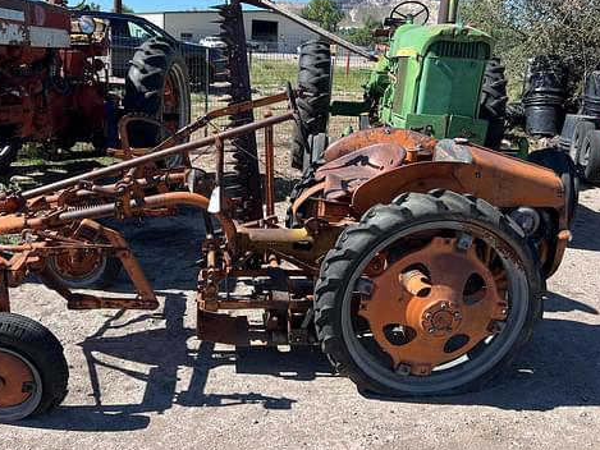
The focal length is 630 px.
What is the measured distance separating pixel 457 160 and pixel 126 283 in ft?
8.43

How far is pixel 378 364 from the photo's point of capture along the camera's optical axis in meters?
3.18

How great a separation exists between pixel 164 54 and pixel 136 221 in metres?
2.03

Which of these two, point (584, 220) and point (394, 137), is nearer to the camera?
point (394, 137)

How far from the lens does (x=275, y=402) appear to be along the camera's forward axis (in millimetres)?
3185

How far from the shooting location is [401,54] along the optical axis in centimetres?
647

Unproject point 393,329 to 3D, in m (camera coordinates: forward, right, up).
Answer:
(3.79, 0.55, -0.61)

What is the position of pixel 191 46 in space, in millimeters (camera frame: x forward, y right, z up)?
(15317, -2669, 4381)

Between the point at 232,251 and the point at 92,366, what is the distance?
3.27 feet

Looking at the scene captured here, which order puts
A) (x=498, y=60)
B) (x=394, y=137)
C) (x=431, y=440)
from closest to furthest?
(x=431, y=440)
(x=394, y=137)
(x=498, y=60)

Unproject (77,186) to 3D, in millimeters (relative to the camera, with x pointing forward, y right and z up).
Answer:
(3541, -1256, 221)

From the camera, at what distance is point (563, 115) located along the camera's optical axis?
10.9 metres

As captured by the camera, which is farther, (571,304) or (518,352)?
(571,304)

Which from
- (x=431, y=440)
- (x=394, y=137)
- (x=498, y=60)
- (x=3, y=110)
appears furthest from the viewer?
(x=498, y=60)

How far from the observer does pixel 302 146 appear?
7749 mm

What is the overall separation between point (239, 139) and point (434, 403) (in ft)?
8.70

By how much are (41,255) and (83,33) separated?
471 centimetres

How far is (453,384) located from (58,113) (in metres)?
5.04

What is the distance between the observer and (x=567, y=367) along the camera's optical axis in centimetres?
365

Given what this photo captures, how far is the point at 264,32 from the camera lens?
52.6 metres

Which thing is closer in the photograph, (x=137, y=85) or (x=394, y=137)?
(x=394, y=137)

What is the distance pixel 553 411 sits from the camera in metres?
3.23

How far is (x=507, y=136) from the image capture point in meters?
11.7
